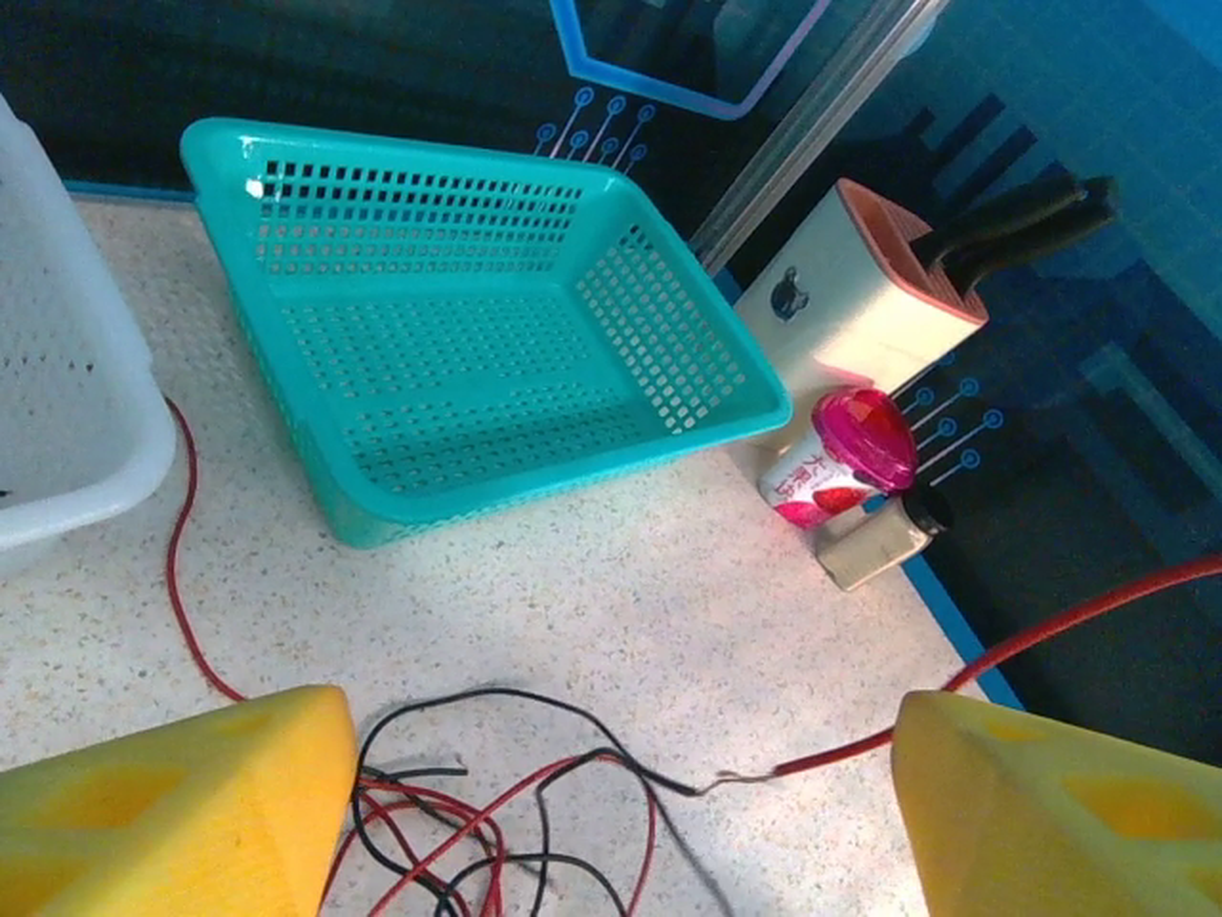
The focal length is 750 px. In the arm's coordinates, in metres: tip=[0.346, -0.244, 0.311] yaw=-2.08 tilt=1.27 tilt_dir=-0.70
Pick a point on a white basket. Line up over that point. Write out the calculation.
White basket: pixel (86, 428)
Going straight down, the gripper lands: below the picture
Error right in the picture ≈ -0.123 m
Error up in the picture ≈ 0.172 m
Picture right, in the arm's axes = (cos(yaw), sin(yaw)) = (cos(-2.08), sin(-2.08)) = (-0.487, -0.873)
Picture up, in the arm's axes = (-sin(yaw), cos(yaw)) = (0.873, -0.487)
Move = error right × picture right + error up × picture up = -0.123 × (-0.487, -0.873) + 0.172 × (0.873, -0.487) = (0.210, 0.024) m
Goal = tip + move = (0.346, -0.244) + (0.210, 0.024) = (0.556, -0.220) m
Distance to move = √(0.210² + 0.024²) = 0.211 m
Lined up before moving (within 0.02 m)? 0.211 ≥ 0.02, so no
